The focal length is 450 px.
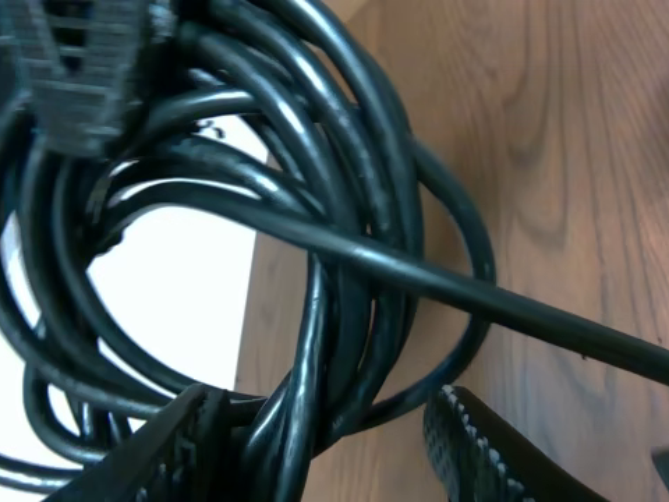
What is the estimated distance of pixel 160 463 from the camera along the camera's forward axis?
6.2cm

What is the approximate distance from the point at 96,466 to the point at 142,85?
64 millimetres

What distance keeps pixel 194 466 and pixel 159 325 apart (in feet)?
2.28

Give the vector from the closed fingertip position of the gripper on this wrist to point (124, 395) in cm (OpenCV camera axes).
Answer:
(-4.7, 0.0, 0.9)

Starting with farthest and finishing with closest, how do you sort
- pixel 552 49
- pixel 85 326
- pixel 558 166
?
pixel 552 49 → pixel 558 166 → pixel 85 326

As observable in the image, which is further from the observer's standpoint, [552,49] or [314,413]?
[552,49]

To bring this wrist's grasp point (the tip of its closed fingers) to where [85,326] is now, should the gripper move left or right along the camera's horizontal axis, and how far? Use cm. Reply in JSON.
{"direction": "left", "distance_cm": 6.0}

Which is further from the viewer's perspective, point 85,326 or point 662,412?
point 662,412

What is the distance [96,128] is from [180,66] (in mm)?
20

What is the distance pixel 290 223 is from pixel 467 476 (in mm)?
51

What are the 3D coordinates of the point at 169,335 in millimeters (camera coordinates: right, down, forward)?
(-264, 135, 720)

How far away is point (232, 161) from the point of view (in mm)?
91

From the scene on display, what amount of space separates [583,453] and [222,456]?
12.84 inches

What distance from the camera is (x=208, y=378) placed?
0.74 meters

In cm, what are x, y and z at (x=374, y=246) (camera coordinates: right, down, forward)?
(0.7, -0.1, 7.9)

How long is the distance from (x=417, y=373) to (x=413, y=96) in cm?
36.9

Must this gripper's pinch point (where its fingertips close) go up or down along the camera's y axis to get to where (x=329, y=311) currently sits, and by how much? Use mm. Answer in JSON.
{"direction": "up", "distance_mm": 22}

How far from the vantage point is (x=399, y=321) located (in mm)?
93

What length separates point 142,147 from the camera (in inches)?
3.63

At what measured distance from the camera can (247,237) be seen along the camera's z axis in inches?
34.16

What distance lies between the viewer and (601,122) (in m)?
0.40

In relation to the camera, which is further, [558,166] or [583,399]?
[558,166]

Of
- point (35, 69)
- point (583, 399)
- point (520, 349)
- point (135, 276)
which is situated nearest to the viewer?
point (35, 69)

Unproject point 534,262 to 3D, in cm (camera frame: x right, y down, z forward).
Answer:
(17.7, 1.1, 40.2)

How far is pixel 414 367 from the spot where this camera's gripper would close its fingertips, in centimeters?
39.5

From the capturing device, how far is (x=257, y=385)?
69.6 centimetres

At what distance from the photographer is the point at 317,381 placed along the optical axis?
89 mm
